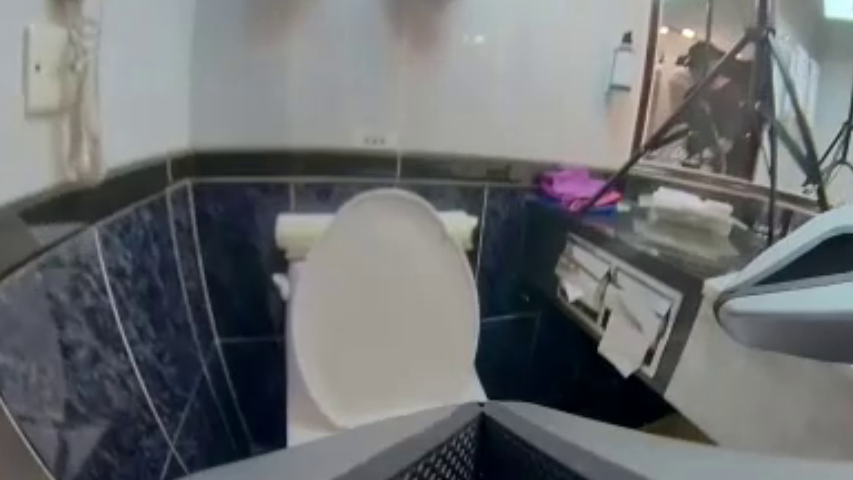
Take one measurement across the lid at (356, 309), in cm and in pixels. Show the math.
Physical size ~ 34.6 cm
Edges: (293, 324), (475, 283)
Size in the image = sqrt((475 - 293)**2 + (324 - 283)**2) = 187 px
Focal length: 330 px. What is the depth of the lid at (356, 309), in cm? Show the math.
Distance from the camera = focal length * physical size / size in the image = 330 * 34.6 / 187 = 61.1 cm
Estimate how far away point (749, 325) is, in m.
0.134
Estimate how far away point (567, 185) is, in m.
0.845
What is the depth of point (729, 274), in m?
0.473
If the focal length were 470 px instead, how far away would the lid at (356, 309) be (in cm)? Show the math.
Distance from the camera = focal length * physical size / size in the image = 470 * 34.6 / 187 = 87.0 cm
